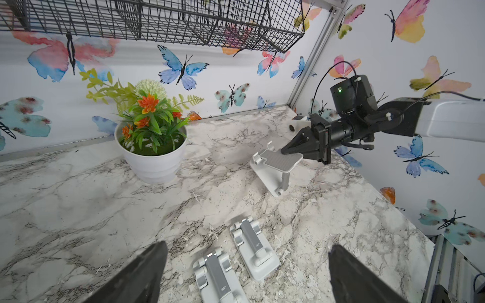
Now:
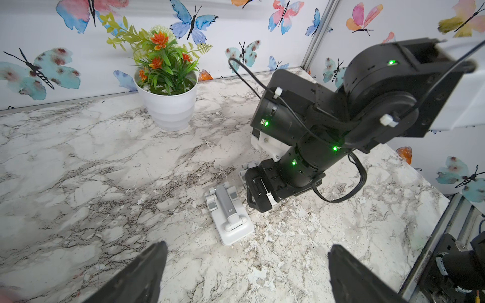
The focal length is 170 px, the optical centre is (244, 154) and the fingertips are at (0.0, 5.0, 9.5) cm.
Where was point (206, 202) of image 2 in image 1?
[195, 276]
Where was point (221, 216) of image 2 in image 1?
[212, 294]
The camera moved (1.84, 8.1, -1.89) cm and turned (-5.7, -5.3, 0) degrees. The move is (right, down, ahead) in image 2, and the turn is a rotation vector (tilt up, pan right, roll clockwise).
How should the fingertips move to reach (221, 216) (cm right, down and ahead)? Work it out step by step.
Match in image 1: (212, 294)
Lens distortion: small
With the camera's turn undone = (212, 294) rotated by (5.7, 5.3, 0) degrees = (230, 266)
Shift in y = 266 - 216 = 50 px
Pixels from centre = 266 - 154 = 112 px
Depth = (focal length * move down - pixels from centre * move ahead) / shift = (170 * 8.1 - 112 * (-1.89)) / 50 = (1377 - (-211.68)) / 50 = 1588.68 / 50 = 31.8 cm
Right of the camera: about -4.4 cm
Down from the camera: about 10.9 cm
Offset = (right, down, depth) - fingertips = (-4.4, 10.9, 31.8) - (0.0, 5.0, 9.5) = (-4.4, 5.9, 22.3) cm
If I closed now, would that point be between the fingertips? no
